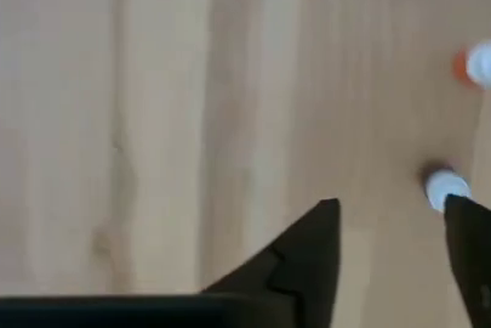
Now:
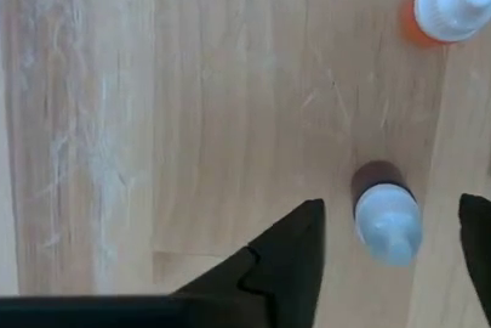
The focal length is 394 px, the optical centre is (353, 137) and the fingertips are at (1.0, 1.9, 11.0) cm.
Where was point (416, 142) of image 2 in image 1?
[463, 147]
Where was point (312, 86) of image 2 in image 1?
[395, 110]
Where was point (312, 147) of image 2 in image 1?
[394, 147]
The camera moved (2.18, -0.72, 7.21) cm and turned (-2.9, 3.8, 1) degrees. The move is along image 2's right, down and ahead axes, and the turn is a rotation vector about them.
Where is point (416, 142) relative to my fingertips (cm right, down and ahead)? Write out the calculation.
Same point in image 1: (463, 147)
Lens distortion: small
Without the rotation = (463, 147) rotated by (2.9, -3.8, -1) degrees = (435, 125)
Shift in x = 435 - 416 = 19 px
Pixels from centre = 435 - 353 = 82 px
Depth = (focal length * move right - pixels from centre * move ahead) / shift = (394 * 2.18 - 82 * 7.21) / 19 = (858.92 - 591.22) / 19 = 267.7 / 19 = 14.1 cm
Right of the camera = (x - centre x) * depth / focal length = (416 - 353) * 14.1 / 394 = 2.3 cm
Down from the camera = (y - centre y) * depth / focal length = (142 - 137) * 14.1 / 394 = 0.2 cm
From the fingertips = (right, down, depth) - fingertips = (2.3, 0.2, 14.1) - (1.0, 1.9, 11.0) = (1.3, -1.7, 3.1) cm
Is that point where the fingertips would close? no
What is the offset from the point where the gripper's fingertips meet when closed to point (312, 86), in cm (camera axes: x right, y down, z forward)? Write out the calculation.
Same point in image 1: (395, 110)
Lens distortion: small
Without the rotation = (395, 110) rotated by (2.9, -3.8, -1) degrees = (368, 90)
Shift in x = 368 - 312 = 56 px
Pixels from centre = 368 - 353 = 15 px
Depth = (focal length * move right - pixels from centre * move ahead) / shift = (394 * 2.18 - 15 * 7.21) / 56 = (858.92 - 108.15) / 56 = 750.77 / 56 = 13.4 cm
Right of the camera = (x - centre x) * depth / focal length = (312 - 353) * 13.4 / 394 = -1.4 cm
Down from the camera = (y - centre y) * depth / focal length = (86 - 137) * 13.4 / 394 = -1.7 cm
From the fingertips = (right, down, depth) - fingertips = (-1.4, -1.7, 13.4) - (1.0, 1.9, 11.0) = (-2.4, -3.6, 2.4) cm
Is that point where the fingertips would close? no
